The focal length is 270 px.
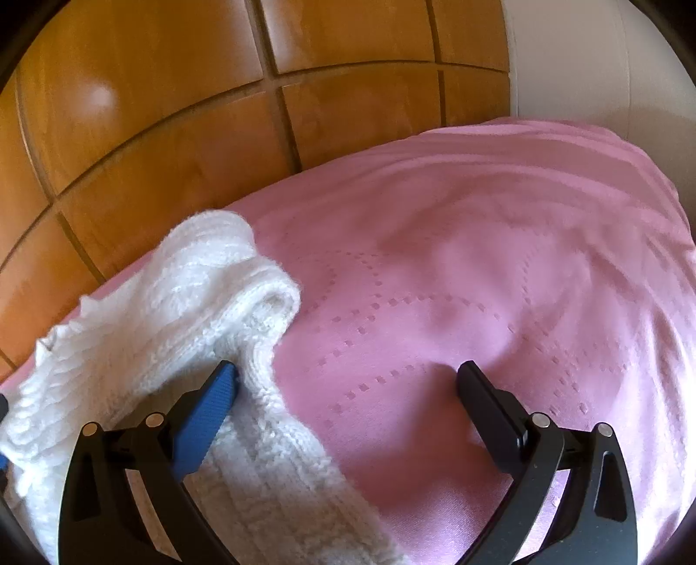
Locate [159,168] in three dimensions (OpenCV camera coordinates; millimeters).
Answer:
(-253, -164, 272)

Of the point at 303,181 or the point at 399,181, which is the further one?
the point at 303,181

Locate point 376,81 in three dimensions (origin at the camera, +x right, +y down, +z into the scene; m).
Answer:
(0.051, -0.371, 0.376)

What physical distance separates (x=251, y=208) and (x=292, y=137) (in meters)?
0.159

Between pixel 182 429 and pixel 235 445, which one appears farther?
pixel 235 445

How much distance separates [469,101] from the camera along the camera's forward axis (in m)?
0.519

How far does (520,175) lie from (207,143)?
38.5cm

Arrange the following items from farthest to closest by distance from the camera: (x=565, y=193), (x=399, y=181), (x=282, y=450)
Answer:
(x=399, y=181) > (x=565, y=193) > (x=282, y=450)

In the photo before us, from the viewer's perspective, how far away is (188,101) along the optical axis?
0.244 meters

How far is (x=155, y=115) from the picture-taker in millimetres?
227

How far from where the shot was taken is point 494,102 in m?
0.570

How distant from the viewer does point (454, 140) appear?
37.6cm

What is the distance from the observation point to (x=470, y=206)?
18.4 cm

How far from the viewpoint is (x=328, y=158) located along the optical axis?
0.417 m

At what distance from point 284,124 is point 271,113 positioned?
0.028 metres

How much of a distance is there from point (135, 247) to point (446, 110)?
0.674 metres

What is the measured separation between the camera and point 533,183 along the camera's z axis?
19.5cm
